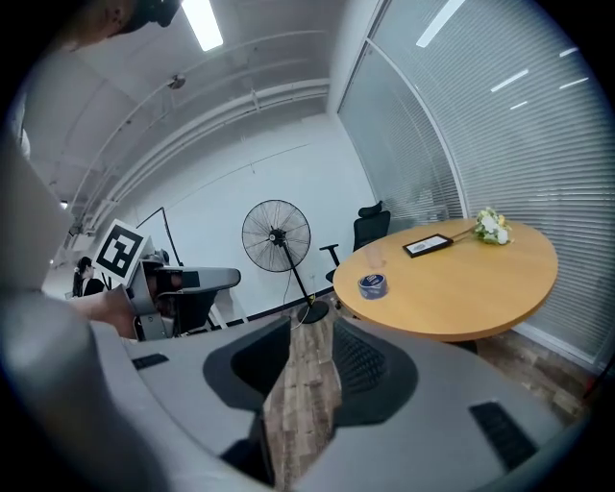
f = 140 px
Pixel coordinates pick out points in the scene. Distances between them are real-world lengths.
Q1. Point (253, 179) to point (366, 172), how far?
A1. The distance is about 148.3 cm.

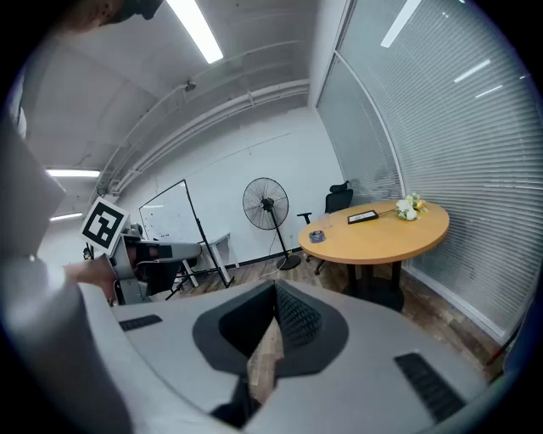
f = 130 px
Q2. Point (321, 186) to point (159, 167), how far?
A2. The distance is about 365.5 cm.

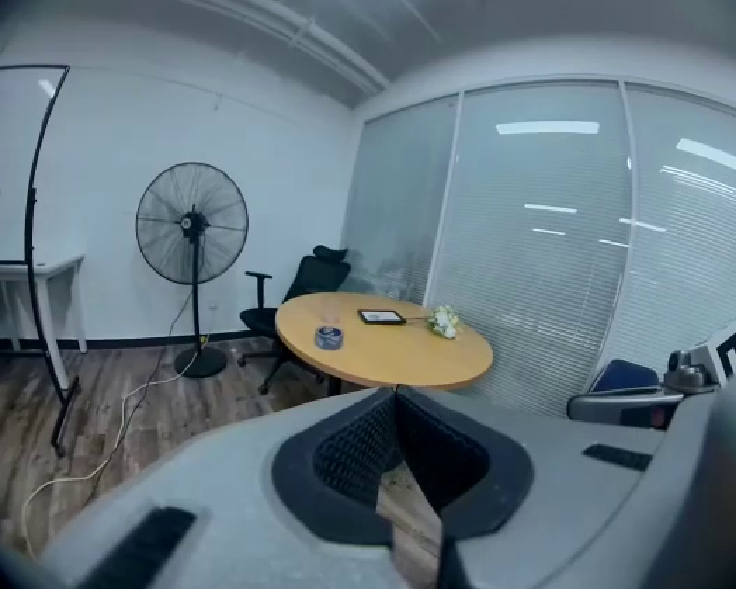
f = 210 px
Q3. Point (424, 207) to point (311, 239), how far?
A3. The distance is about 114.8 cm.

